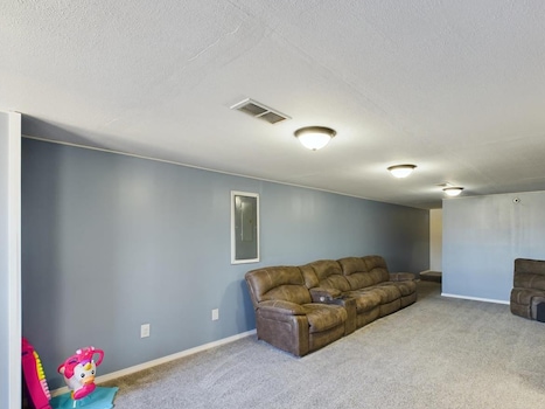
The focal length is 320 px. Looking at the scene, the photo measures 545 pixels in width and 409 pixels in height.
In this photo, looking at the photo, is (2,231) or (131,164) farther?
(131,164)

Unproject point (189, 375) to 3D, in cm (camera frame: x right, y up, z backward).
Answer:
(-83, -174, -325)

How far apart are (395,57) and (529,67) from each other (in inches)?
28.1

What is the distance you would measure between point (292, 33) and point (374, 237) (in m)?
6.70

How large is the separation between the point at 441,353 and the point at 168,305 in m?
3.26

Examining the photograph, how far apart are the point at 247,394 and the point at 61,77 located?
276 cm

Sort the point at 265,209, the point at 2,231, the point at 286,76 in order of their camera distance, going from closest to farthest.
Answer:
the point at 286,76
the point at 2,231
the point at 265,209

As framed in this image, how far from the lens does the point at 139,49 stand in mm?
1537

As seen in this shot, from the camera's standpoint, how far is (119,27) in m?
1.38

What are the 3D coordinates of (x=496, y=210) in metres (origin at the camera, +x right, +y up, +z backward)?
(4.64, -0.13, -6.34)

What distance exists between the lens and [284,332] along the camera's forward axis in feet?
12.5

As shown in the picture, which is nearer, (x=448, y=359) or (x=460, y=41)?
(x=460, y=41)

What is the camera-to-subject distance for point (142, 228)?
11.8 feet

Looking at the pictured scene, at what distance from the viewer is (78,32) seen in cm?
142

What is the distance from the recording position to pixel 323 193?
6.10m

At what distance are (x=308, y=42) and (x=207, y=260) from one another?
3.19m

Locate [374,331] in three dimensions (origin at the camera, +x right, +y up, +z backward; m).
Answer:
(1.49, -1.85, -4.53)

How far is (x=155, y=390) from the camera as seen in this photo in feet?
9.70

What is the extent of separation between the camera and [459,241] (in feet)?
22.3

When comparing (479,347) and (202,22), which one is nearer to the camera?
(202,22)

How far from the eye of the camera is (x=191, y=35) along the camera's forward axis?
55.8 inches

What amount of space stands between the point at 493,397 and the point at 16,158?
4203 mm

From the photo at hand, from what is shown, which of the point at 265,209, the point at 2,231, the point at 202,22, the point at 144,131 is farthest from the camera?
the point at 265,209
